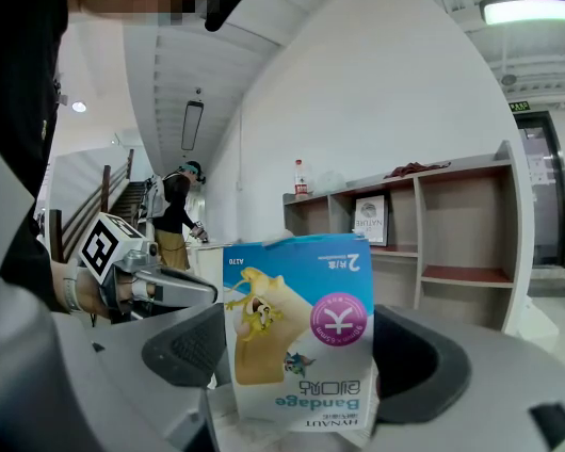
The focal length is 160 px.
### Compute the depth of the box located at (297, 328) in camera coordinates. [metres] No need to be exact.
Close to 0.08 metres.

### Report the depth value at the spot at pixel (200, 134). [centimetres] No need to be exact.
263 centimetres.

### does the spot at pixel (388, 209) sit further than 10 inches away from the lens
yes

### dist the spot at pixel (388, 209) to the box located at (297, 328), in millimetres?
584 millimetres or so.

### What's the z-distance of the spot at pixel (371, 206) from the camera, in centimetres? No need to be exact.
57 centimetres, roughly.

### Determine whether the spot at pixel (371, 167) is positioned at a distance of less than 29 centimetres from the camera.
no

